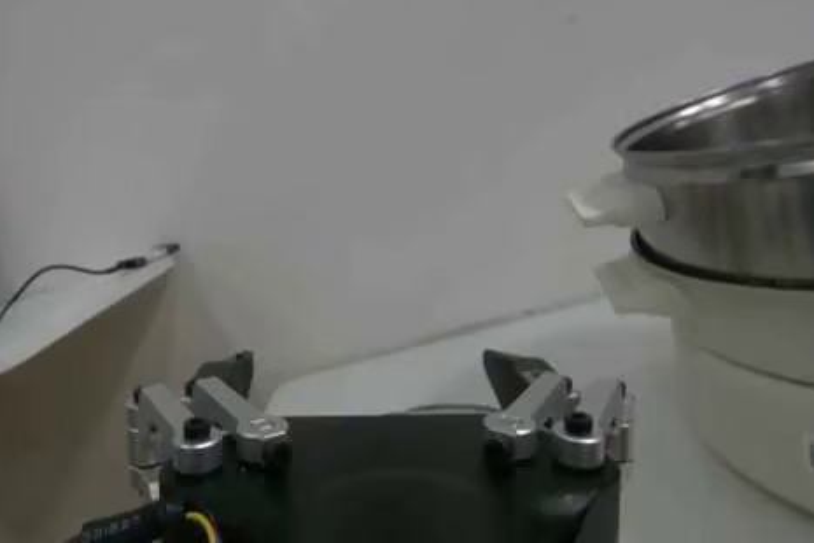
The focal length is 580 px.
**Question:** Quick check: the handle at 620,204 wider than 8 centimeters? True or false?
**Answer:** False.

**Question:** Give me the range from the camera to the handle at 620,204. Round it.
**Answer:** About 34 centimeters.

